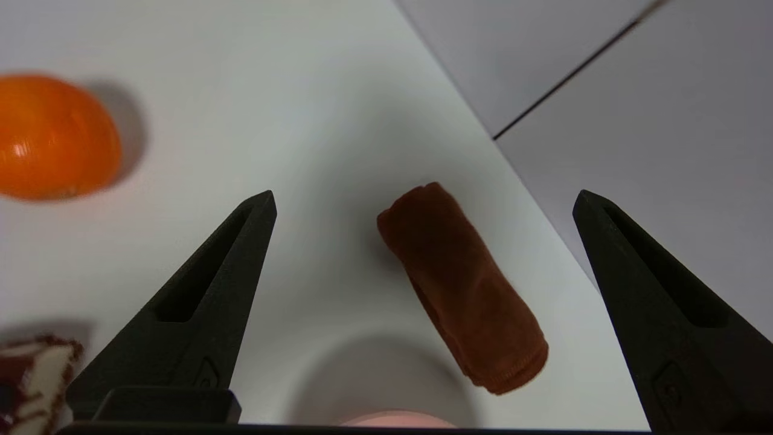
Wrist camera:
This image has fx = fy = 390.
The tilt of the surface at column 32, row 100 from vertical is 75 deg.
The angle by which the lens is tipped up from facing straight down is 19 deg.
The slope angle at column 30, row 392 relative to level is 85 deg.
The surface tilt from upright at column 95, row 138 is 25 deg.
